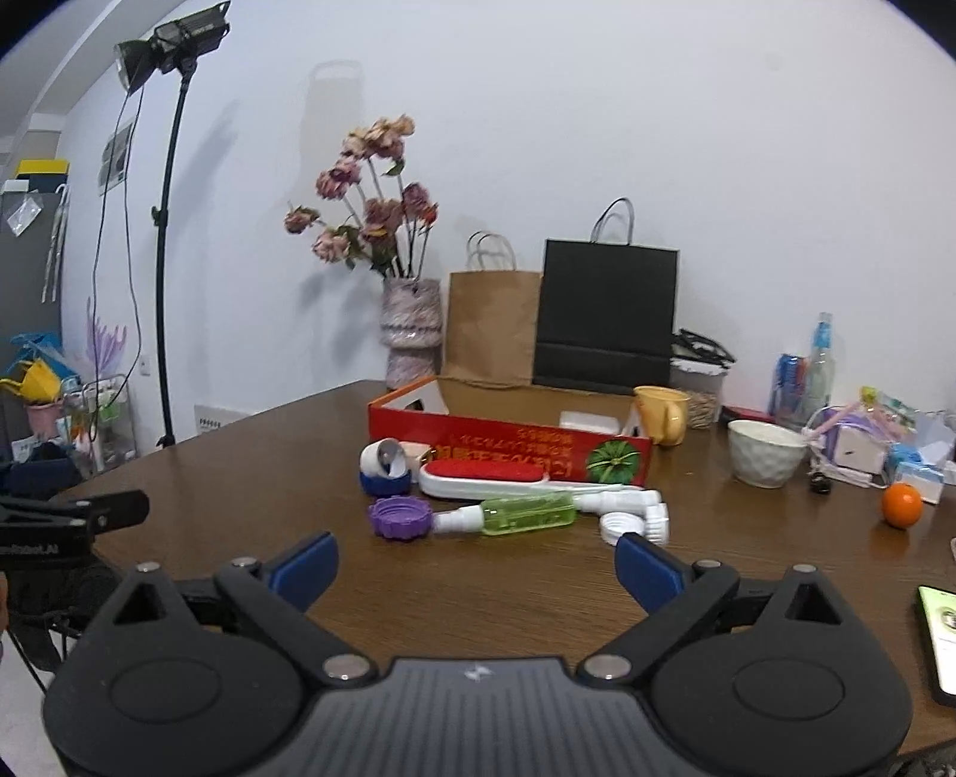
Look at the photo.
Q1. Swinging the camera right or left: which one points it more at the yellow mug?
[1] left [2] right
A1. 2

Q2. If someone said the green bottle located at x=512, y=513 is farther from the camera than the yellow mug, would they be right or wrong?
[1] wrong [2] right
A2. 1

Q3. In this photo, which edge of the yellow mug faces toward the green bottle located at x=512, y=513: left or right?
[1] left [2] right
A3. 1

